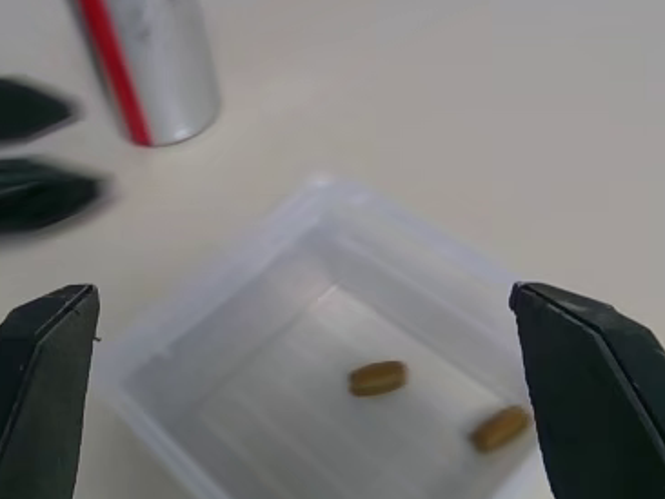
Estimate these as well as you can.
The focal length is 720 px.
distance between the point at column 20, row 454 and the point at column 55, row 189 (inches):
9.8
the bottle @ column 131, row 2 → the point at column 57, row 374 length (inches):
10.0
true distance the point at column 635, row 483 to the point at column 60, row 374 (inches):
3.0
